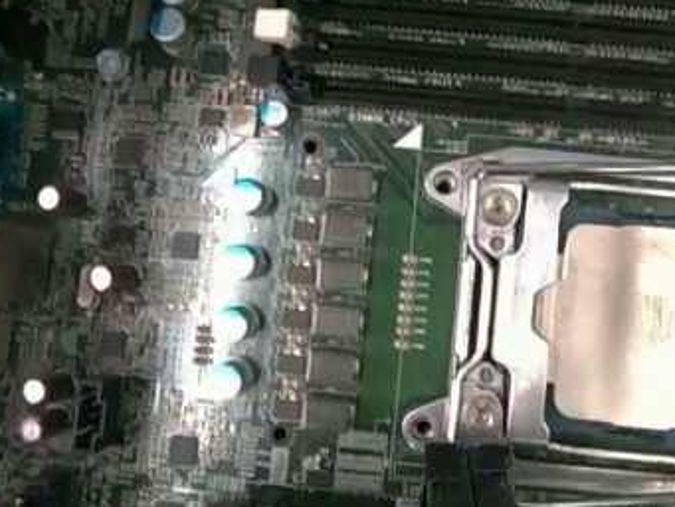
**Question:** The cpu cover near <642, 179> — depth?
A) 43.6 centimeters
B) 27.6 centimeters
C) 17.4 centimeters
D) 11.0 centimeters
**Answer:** C

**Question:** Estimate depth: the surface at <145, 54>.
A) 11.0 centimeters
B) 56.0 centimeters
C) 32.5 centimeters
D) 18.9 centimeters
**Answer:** D

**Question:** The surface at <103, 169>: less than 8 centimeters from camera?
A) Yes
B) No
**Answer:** B

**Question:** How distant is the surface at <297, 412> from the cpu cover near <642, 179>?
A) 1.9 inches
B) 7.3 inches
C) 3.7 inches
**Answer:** C

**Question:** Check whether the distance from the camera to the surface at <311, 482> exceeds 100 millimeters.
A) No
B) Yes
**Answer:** B

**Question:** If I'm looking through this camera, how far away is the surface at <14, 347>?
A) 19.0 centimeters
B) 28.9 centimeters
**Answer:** A

